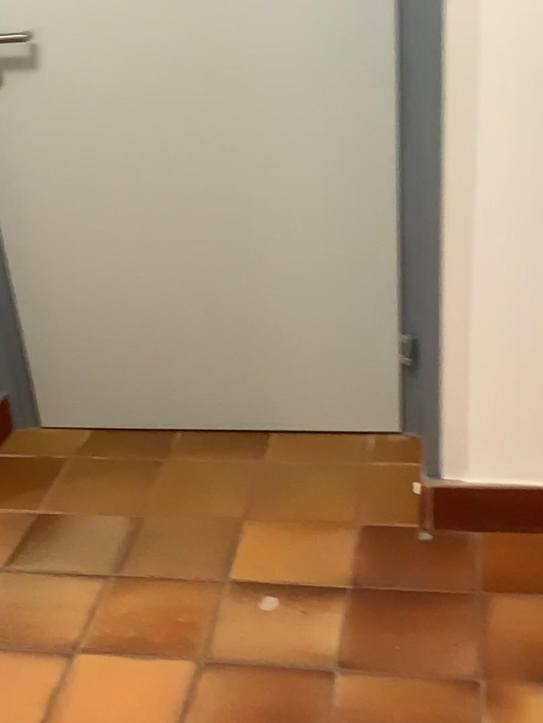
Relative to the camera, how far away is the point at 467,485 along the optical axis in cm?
229

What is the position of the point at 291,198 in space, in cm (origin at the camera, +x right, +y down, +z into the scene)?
(4, -37, 248)

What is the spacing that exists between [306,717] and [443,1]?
4.08ft

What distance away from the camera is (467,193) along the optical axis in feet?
6.57

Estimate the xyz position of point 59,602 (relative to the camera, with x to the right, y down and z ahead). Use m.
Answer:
(-0.44, 0.50, 2.18)

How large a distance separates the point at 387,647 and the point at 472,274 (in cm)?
72

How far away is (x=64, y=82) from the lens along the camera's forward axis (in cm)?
245

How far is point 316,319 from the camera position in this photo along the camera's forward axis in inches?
103

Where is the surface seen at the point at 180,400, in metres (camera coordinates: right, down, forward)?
(-0.23, 0.10, 2.76)

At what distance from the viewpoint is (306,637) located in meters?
2.03

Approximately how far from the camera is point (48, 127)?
2503mm

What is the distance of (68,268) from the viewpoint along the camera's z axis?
2655 mm

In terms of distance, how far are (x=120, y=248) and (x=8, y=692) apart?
1117 millimetres

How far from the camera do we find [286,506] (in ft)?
8.01

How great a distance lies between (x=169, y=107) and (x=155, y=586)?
41.7 inches

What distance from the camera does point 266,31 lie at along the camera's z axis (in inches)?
91.7
